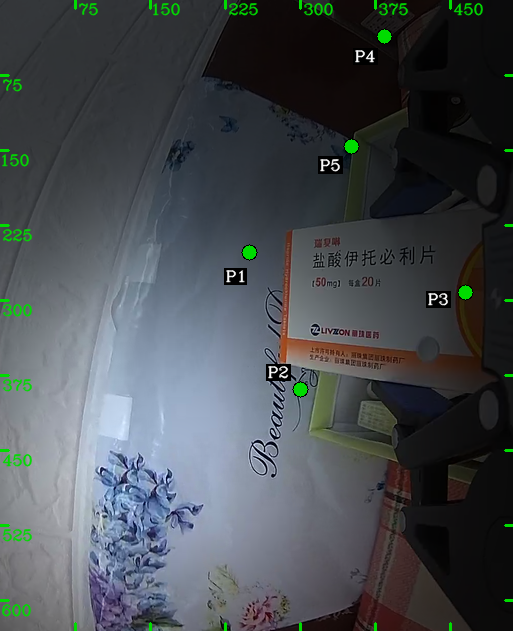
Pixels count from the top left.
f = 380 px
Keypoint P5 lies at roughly 14.0 in from the camera.
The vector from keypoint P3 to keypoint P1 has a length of 7.8 in.
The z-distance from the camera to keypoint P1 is 11.4 in.
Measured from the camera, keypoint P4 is 17.2 in away.
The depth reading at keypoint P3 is 4.4 in.
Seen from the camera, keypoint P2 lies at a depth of 11.7 in.
